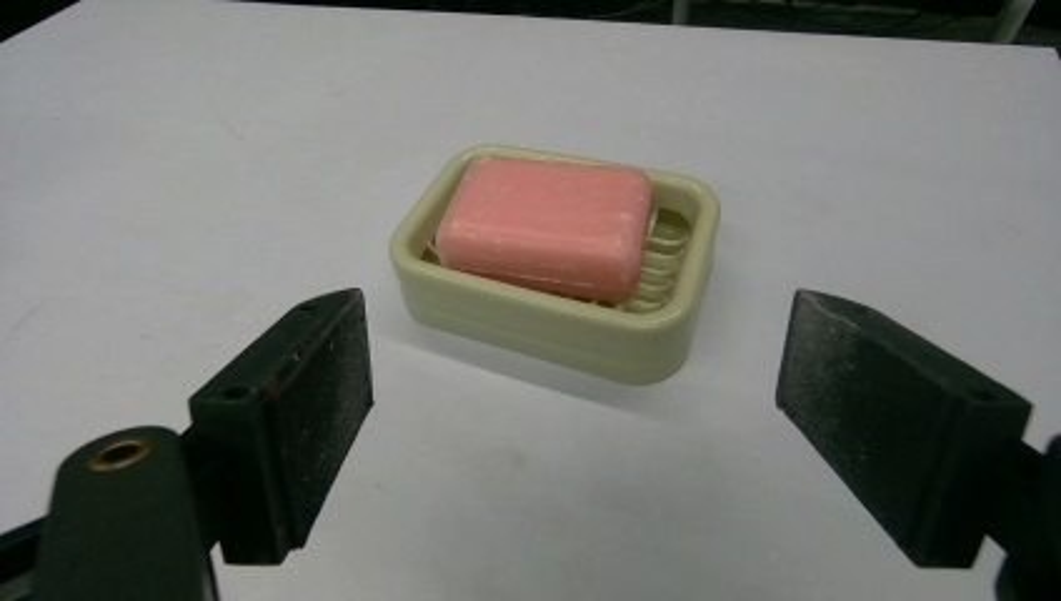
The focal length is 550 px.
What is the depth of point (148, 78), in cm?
40.1
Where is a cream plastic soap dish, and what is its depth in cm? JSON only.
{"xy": [621, 341], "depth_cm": 18.7}
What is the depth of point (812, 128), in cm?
28.9
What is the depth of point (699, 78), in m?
0.329
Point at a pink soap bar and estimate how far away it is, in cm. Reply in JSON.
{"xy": [544, 226], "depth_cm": 19.7}
